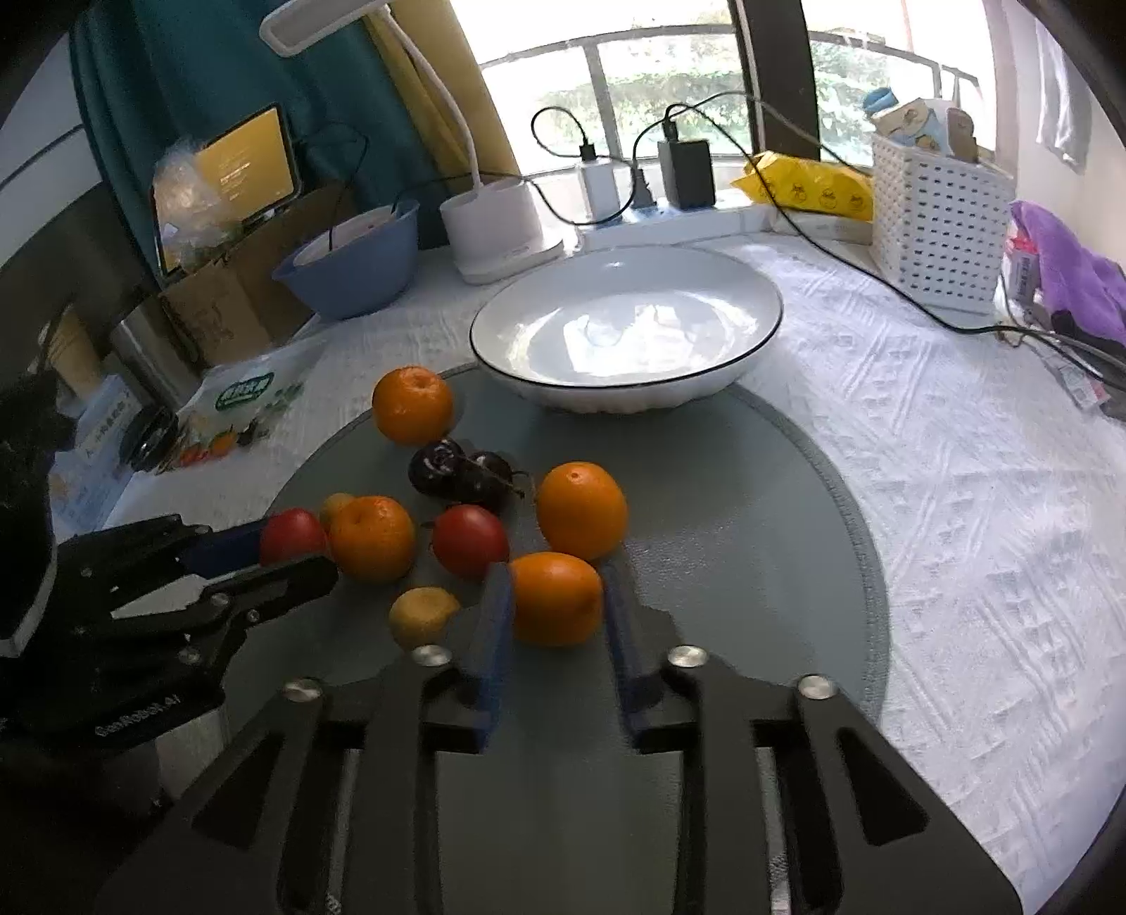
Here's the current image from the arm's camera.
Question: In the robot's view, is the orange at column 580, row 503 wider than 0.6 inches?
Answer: yes

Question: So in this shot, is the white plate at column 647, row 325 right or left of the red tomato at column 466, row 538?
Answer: right

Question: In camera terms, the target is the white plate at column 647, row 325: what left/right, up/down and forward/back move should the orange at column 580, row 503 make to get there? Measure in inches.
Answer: right 1.8; up 3.8; forward 4.1

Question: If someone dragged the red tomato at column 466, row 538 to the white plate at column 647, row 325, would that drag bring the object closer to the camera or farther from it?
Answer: farther

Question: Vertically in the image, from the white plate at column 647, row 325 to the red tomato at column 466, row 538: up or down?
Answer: down

